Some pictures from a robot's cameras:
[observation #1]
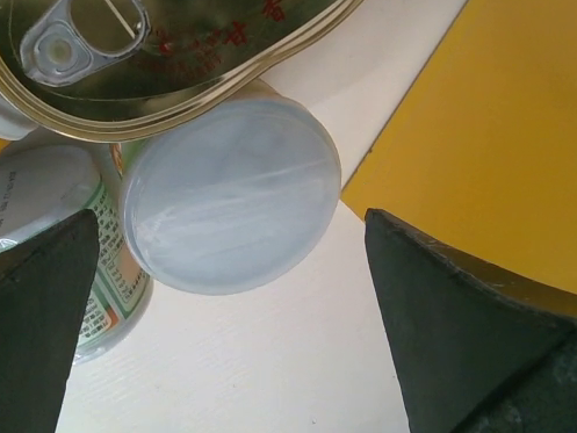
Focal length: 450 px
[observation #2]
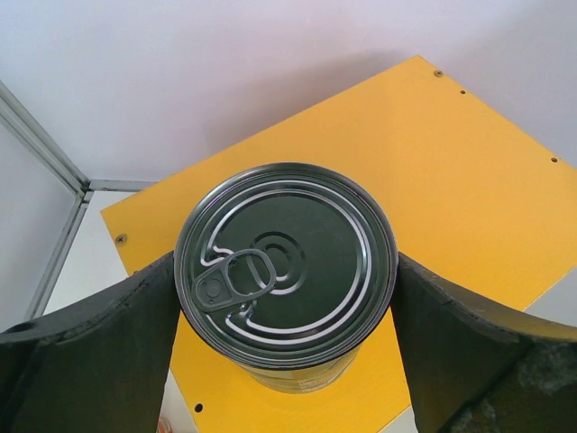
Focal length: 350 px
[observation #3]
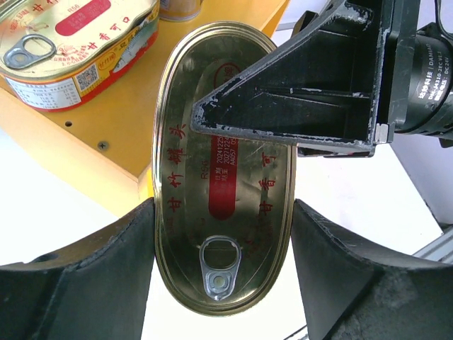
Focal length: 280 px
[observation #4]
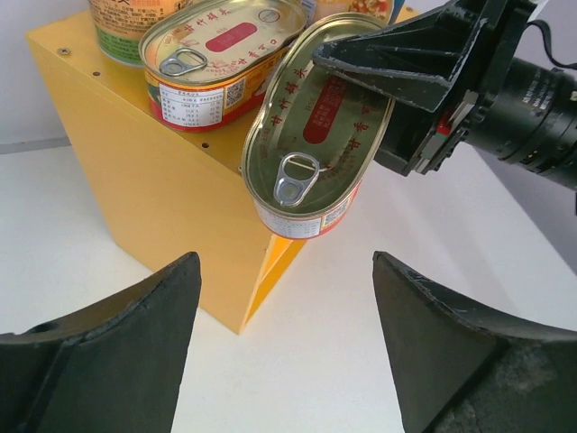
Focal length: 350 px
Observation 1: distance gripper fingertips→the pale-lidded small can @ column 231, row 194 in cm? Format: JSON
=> {"value_cm": 1.1}
